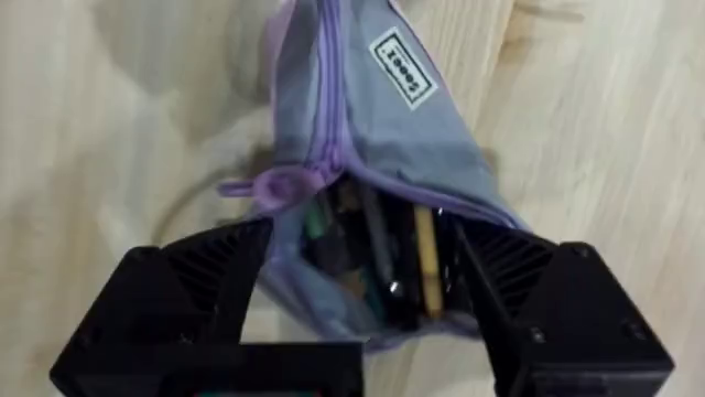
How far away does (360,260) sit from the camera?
0.727ft

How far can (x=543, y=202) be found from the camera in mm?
262

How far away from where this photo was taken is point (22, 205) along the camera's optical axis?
255 millimetres

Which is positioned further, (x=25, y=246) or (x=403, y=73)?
(x=25, y=246)

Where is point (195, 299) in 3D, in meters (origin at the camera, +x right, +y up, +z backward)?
(-0.060, -0.040, -0.149)

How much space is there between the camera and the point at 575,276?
0.153 meters

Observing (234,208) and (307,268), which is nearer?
(307,268)

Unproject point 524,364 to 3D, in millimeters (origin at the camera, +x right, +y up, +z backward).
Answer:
(49, -50, -117)

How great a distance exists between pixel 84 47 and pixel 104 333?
0.635 feet

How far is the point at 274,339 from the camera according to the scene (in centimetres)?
27.1

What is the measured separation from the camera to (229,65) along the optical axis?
245 millimetres

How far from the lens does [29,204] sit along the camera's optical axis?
0.837 feet

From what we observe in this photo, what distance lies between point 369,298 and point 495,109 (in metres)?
0.139

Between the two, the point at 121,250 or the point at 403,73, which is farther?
the point at 121,250

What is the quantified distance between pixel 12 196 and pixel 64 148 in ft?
0.154

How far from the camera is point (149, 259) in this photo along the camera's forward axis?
0.535 feet

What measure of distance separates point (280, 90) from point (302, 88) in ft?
0.040

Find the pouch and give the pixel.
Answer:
[364,131]
